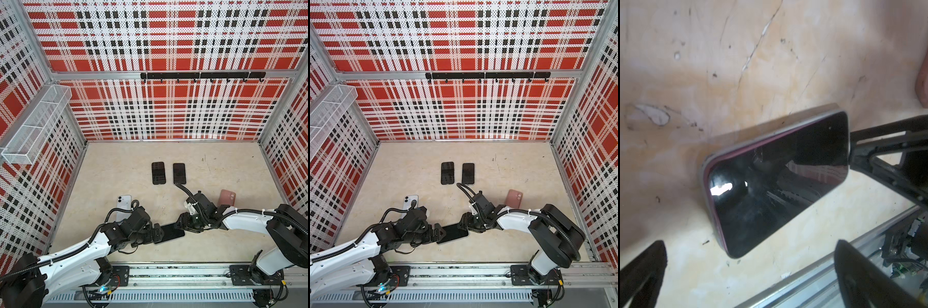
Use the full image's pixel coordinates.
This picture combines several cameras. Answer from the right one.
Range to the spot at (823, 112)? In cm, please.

Approximately 17.2 cm

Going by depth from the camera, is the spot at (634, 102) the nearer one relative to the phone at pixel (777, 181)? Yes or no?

Yes

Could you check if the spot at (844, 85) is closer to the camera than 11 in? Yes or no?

Yes

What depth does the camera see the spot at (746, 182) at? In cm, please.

Approximately 11.5 cm

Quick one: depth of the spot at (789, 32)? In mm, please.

Approximately 131 mm

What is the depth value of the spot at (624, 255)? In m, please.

Approximately 0.090 m

